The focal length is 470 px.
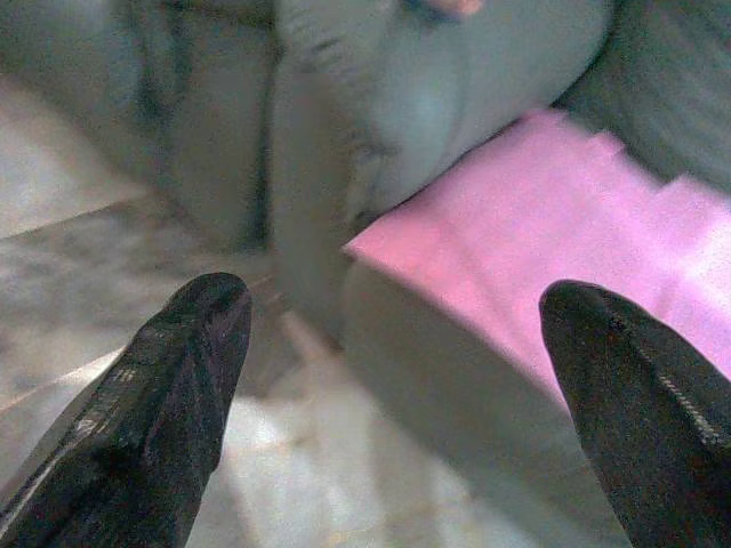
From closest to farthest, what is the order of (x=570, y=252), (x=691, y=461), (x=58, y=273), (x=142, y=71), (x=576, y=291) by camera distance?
(x=691, y=461)
(x=576, y=291)
(x=570, y=252)
(x=142, y=71)
(x=58, y=273)

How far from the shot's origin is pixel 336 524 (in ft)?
2.391

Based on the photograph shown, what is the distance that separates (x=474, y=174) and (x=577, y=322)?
0.475m

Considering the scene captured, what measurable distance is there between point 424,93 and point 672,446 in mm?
439

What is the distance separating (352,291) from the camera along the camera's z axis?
22.51 inches

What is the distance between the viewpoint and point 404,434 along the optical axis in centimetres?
81.9

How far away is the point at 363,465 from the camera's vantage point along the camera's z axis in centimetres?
79.5

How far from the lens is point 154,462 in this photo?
6.1cm

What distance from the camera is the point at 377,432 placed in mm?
832

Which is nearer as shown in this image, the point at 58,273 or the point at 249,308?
the point at 249,308

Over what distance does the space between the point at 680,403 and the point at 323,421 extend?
0.806 meters

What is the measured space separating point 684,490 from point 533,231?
469 millimetres

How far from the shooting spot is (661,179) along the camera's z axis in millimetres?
676

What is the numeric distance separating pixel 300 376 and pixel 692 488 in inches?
32.79

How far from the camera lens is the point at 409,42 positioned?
1.473 ft

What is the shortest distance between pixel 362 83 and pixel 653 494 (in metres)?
0.437

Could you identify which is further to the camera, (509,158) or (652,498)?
(509,158)

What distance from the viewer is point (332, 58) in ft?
1.484

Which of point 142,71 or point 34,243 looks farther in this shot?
point 34,243

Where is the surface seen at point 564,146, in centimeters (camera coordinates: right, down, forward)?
(26.5, -17.3, 62.9)

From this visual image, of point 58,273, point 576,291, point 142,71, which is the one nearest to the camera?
point 576,291

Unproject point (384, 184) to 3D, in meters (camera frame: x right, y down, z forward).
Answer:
(0.016, -0.094, 0.489)

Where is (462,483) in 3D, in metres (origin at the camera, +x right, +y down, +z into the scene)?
(0.162, 0.366, 0.812)
